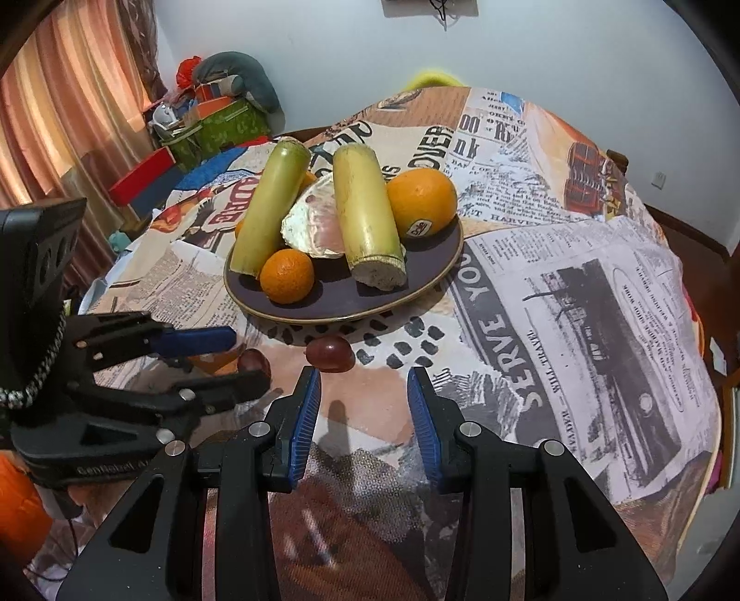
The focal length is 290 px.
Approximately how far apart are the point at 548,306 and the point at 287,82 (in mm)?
1694

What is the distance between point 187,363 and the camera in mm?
182

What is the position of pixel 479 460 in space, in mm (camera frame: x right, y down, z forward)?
(32, 42, 65)

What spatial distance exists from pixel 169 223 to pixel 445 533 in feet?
1.60

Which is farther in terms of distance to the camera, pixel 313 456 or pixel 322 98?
pixel 322 98

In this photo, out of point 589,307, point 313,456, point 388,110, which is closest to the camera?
point 313,456

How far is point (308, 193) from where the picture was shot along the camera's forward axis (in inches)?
8.10

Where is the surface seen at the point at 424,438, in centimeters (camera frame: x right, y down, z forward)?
(2.0, 4.3, 8.6)

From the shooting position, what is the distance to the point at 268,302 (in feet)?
0.62

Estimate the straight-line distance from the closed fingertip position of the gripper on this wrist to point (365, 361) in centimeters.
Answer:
3.6

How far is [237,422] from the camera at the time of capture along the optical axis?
0.15m

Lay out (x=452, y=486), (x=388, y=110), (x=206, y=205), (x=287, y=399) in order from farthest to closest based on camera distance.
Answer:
1. (x=388, y=110)
2. (x=206, y=205)
3. (x=287, y=399)
4. (x=452, y=486)

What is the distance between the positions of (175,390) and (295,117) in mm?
1736

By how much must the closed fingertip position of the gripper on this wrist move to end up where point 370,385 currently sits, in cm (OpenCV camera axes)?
(0.4, 0.7, 2.4)

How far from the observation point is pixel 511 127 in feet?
1.17

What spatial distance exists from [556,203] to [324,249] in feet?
0.81

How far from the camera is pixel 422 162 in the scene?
0.32 m

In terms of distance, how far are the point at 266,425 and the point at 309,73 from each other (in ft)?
5.41

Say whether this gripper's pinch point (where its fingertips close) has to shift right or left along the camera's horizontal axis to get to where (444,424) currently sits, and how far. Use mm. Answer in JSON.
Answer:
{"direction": "right", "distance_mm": 26}

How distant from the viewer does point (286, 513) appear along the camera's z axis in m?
0.11

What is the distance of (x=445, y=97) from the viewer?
40.0 centimetres

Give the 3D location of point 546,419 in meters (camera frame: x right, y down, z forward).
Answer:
(0.096, 0.058, 0.118)

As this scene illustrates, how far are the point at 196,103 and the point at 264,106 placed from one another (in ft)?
1.33

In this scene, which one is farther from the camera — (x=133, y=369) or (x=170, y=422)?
(x=133, y=369)

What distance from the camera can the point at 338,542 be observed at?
0.325ft

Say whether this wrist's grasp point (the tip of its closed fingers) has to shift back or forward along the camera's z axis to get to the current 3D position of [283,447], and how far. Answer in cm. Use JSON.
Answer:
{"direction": "back", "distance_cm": 6.0}

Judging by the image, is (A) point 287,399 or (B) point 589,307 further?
(B) point 589,307
